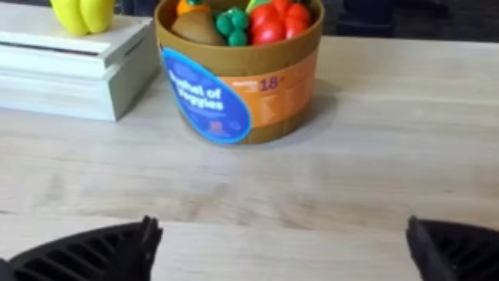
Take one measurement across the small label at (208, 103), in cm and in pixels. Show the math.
True size ≈ 9.1 cm
Endpoints: (161, 56), (242, 137)
Size in the image = √((242 − 161)² + (137 − 56)²) = 115 px
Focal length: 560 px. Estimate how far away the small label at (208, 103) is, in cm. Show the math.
Distance = focal length × true size / size in the image = 560 × 9.1 / 115 = 44.3 cm
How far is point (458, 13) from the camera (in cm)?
270.4
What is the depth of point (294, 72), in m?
0.432
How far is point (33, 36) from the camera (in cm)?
49.8
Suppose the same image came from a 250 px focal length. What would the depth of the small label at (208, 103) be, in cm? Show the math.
Distance = focal length × true size / size in the image = 250 × 9.1 / 115 = 19.8 cm
